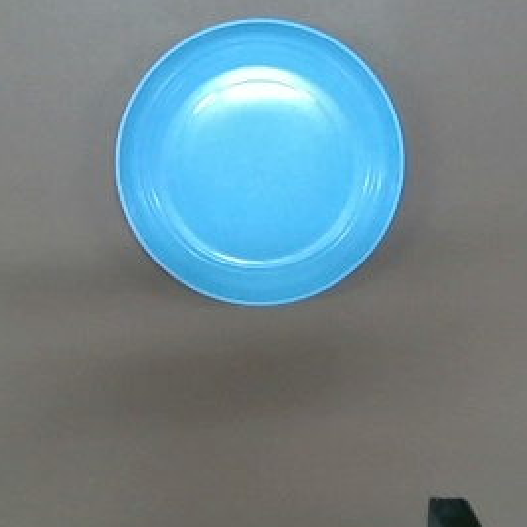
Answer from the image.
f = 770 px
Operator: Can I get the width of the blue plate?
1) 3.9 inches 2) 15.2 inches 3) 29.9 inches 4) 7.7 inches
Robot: 4
